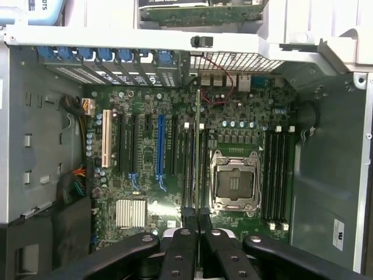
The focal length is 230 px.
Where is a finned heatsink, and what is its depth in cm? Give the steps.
Position in the image: (131, 213)
Opposite edges: (116, 213), (146, 213)
Apparent size = 146 - 116 = 30 px
Real size ≈ 4.7 cm
Distance from the camera = focal length * real size / apparent size = 230 * 4.7 / 30 = 36.0 cm
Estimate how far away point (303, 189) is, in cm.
32.9
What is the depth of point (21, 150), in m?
0.225
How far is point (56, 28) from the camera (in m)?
0.198
